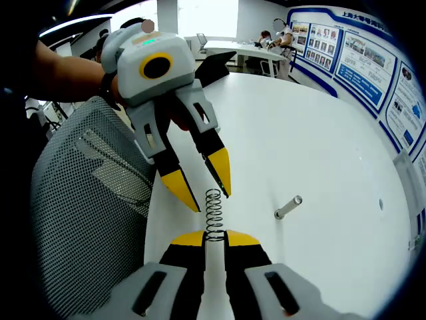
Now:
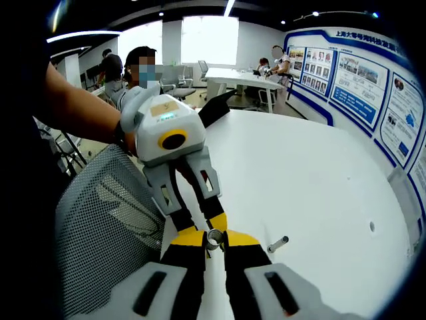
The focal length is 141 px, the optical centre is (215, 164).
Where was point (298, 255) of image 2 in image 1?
[308, 224]
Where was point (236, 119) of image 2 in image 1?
[236, 81]
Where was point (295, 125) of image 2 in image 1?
[298, 91]
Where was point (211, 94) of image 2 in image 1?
hidden
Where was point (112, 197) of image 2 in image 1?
[95, 154]
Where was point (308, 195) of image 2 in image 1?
[316, 157]
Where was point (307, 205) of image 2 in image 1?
[315, 167]
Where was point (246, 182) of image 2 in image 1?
[248, 138]
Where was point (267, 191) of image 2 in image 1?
[271, 149]
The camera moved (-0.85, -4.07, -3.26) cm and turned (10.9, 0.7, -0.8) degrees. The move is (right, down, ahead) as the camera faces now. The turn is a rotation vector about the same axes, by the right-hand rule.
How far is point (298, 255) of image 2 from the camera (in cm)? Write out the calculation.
In image 1: (308, 224)
Lens distortion: too large to triangulate
Depth ≈ 19.1 cm
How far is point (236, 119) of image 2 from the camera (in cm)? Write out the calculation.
In image 1: (236, 81)
Lens distortion: too large to triangulate
Depth ≈ 58.8 cm
